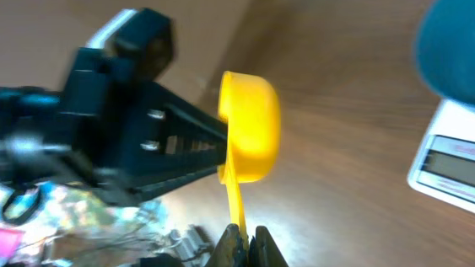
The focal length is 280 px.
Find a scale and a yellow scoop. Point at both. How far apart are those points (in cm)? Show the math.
Scale: pixel (466, 171), depth ≈ 26.1 cm
Yellow scoop: pixel (249, 106), depth ≈ 16.8 cm
Offset in the image plane ≈ 21.4 cm
Depth offset = 26.1 - 16.8 = 9.3 cm
Straight-line distance = √(offset in the image plane² + depth offset²) = √(21.4² + 9.3²) = 23.3 cm
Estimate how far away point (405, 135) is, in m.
0.340
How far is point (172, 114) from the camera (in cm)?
18.2
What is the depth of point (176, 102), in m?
0.173
